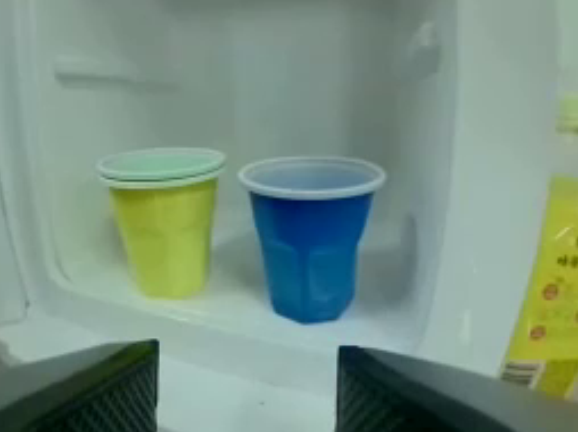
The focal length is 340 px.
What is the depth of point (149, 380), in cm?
8.8
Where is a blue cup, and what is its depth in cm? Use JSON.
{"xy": [310, 242], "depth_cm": 15.2}
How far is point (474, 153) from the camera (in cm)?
10.6
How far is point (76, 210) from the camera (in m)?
0.237
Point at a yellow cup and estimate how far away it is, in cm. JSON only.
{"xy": [164, 228], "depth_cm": 18.2}
